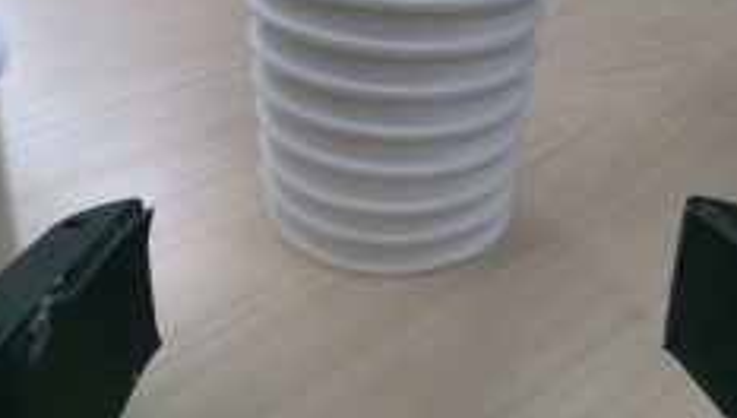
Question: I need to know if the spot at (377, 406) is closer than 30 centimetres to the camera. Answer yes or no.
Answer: yes

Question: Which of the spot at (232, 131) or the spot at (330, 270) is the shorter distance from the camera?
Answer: the spot at (330, 270)

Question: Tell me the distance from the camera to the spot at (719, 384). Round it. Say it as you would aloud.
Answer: nine centimetres

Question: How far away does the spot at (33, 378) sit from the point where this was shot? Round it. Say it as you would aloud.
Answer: seven centimetres

